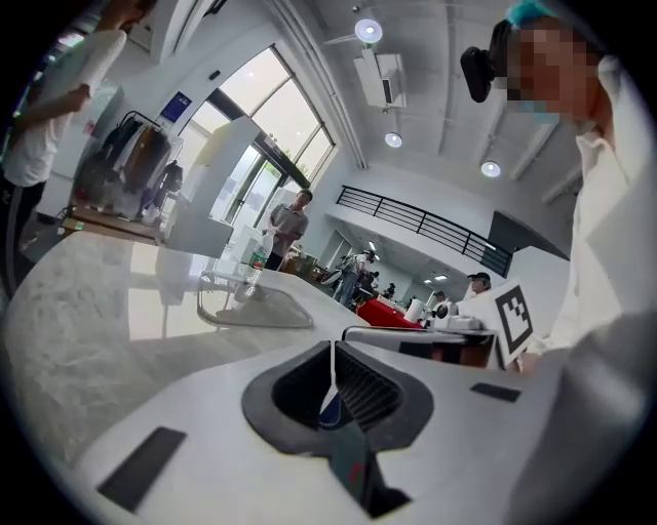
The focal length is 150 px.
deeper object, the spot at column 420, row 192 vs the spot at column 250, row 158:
spot at column 420, row 192
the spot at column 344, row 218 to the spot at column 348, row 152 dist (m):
2.46
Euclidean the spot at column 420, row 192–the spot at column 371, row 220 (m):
1.93
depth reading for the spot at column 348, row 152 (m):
4.71
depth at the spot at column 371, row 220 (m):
4.55
